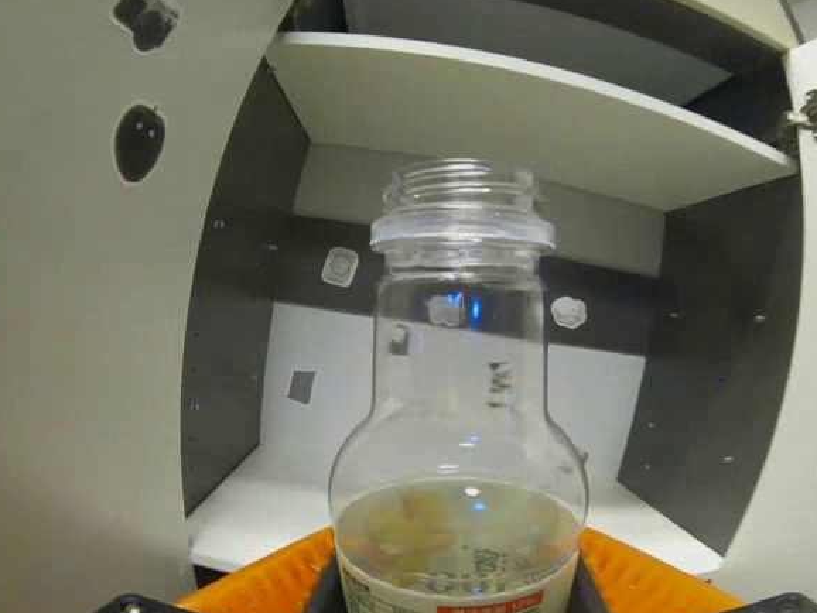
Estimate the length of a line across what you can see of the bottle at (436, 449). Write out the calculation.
True size: about 5.4 cm
Opposite edges: (339, 449), (574, 449)
Size in pixels = 574 - 339 = 235 px
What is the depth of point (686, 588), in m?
0.090
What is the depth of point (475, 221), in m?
0.089
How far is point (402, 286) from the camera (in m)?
0.093
